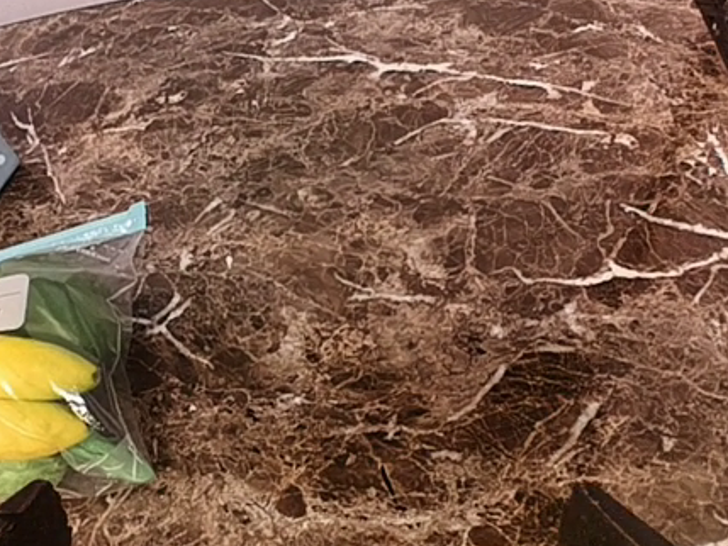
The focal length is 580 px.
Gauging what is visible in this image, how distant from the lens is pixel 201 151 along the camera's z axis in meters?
0.409

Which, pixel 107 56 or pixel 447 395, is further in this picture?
pixel 107 56

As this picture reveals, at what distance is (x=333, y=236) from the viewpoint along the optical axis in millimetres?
355

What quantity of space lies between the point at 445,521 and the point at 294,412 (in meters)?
0.097

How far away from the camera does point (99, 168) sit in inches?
16.46

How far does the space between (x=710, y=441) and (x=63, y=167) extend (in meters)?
0.490

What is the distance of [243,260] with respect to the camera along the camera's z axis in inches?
13.97

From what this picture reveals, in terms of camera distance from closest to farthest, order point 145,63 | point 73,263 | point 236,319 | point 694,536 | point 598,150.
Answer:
point 694,536
point 73,263
point 236,319
point 598,150
point 145,63

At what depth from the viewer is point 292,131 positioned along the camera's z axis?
40.5 centimetres

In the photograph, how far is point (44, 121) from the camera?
0.464 meters

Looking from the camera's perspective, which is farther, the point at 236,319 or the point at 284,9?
the point at 284,9

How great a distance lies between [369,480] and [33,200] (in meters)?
0.339

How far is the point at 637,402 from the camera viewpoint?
277mm

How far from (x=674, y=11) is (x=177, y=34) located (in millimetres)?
454

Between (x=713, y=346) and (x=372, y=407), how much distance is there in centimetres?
19.2

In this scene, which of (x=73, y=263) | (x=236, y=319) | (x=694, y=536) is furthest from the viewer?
(x=236, y=319)

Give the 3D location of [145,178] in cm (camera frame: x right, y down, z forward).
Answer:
(-16.1, -6.9, 40.4)

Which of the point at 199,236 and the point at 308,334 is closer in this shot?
the point at 308,334

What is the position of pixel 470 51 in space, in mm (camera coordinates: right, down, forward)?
(85, -169, 422)

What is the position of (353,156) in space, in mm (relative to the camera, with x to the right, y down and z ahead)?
(-6, -78, 384)

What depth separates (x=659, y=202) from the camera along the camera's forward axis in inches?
13.11

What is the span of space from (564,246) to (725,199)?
121 mm

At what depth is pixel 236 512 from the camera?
0.278 m
